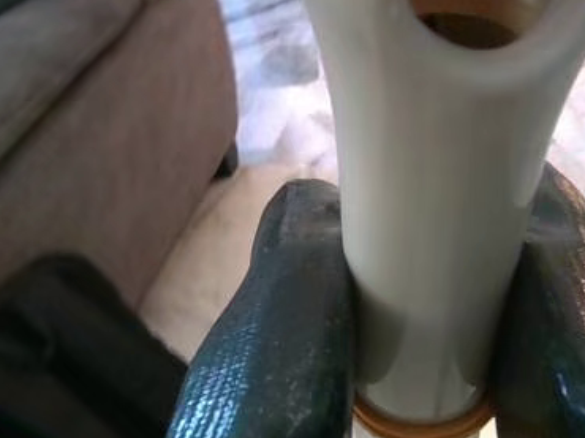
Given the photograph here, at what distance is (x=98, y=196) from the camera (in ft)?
3.126

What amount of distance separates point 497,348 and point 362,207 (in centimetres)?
2.8

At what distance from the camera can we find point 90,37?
3.049 feet

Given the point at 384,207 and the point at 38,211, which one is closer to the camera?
the point at 384,207

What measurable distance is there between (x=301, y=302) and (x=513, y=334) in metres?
0.025

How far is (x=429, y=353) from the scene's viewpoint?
3.03 inches

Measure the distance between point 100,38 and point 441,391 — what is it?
3.115 feet

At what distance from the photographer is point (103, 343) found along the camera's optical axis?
0.845 metres

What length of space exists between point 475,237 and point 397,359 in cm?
2.2

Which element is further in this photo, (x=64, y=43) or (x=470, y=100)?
(x=64, y=43)

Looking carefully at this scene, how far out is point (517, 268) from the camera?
0.241 feet

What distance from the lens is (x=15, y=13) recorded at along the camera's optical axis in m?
0.943

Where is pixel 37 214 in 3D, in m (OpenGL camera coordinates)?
(-0.327, 0.008, -0.881)

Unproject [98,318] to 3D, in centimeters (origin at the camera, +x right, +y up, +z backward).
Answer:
(-24.0, -12.3, -85.7)

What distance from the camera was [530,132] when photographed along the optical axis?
0.058 meters

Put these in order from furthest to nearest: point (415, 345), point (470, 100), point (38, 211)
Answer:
point (38, 211) → point (415, 345) → point (470, 100)

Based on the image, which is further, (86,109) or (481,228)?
(86,109)

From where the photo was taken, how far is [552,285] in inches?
2.63

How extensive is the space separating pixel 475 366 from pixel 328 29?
0.046m

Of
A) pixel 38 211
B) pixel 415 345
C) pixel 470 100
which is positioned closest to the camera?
pixel 470 100

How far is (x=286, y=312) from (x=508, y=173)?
0.086 feet

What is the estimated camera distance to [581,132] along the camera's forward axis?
1.291 metres

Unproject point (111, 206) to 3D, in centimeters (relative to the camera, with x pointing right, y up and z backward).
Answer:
(-26.0, 2.0, -97.8)
